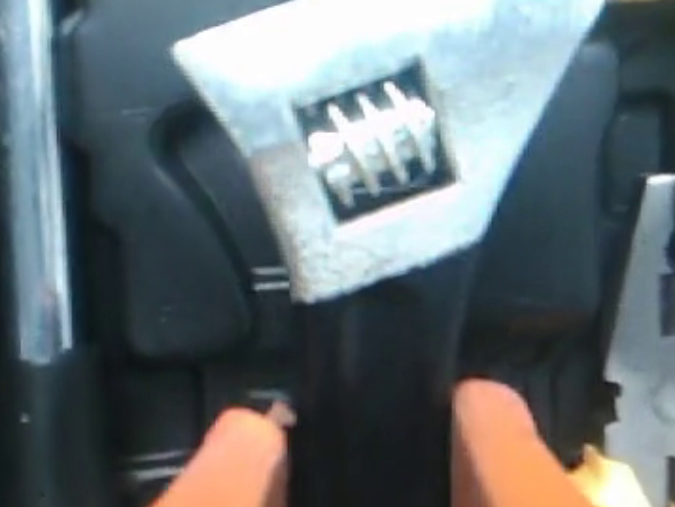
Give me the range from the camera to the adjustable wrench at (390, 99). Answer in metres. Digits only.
0.095
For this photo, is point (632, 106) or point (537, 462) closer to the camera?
point (537, 462)
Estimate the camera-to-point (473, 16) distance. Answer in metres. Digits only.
0.093
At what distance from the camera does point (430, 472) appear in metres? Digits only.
0.109
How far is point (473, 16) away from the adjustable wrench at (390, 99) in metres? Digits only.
0.012
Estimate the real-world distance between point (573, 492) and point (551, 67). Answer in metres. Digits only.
0.043
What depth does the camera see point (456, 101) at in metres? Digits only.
0.096
